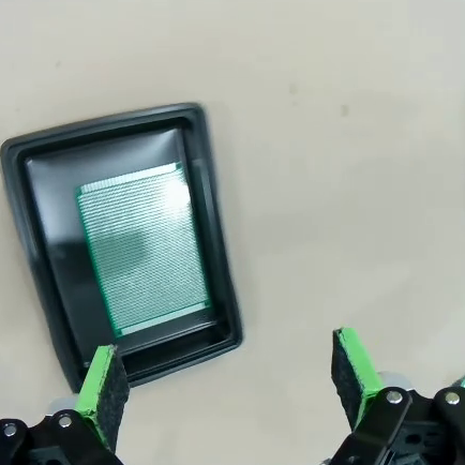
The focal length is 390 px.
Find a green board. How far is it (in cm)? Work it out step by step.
Position in the image: (136, 214)
Endpoints: (127, 174), (165, 321)
Apparent size = sqrt((165 - 127)**2 + (321 - 174)**2) = 152 px
Real size ~ 11.7 cm
Distance from the camera = focal length * real size / apparent size = 390 * 11.7 / 152 = 30.0 cm
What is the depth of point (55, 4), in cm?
22.2
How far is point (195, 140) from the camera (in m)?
0.259
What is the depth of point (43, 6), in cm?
21.9
